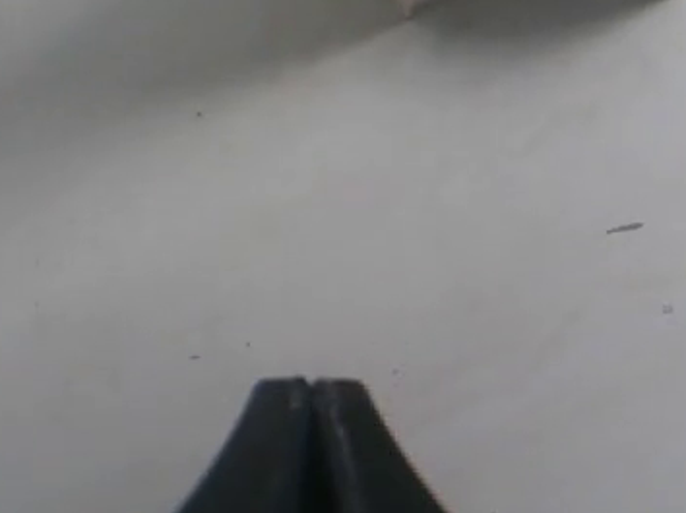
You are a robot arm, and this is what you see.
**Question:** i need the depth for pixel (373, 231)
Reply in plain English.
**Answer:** The camera is 357 mm from pixel (373, 231).

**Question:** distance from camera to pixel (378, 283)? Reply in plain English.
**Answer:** Depth: 352 mm.

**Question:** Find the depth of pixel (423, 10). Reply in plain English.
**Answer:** The depth is 380 mm.

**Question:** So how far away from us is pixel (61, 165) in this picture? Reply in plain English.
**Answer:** It's about 367 mm away.

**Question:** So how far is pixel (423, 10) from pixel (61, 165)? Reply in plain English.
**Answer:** About 156 mm apart.

